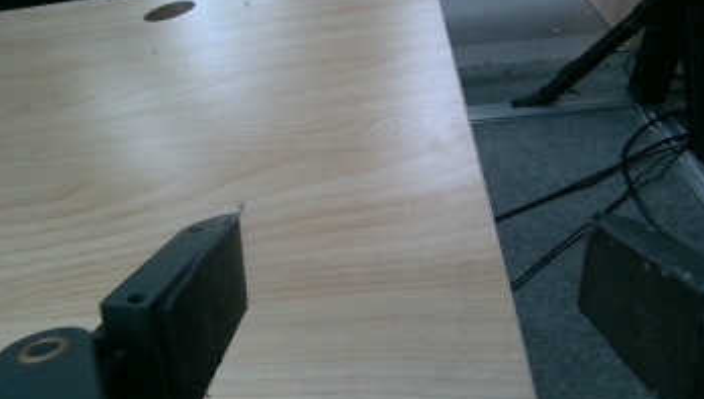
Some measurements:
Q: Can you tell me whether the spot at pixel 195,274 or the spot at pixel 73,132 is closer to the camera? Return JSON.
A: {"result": "spot at pixel 195,274"}
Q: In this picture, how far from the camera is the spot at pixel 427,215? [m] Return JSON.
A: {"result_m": 0.179}
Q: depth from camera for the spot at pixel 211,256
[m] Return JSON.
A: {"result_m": 0.082}
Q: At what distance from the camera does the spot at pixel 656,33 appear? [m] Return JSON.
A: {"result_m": 1.177}
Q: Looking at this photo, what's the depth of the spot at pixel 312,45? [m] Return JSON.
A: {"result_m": 0.318}
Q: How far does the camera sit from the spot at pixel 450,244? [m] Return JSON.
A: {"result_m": 0.166}
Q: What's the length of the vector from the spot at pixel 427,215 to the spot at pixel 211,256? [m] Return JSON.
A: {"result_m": 0.112}
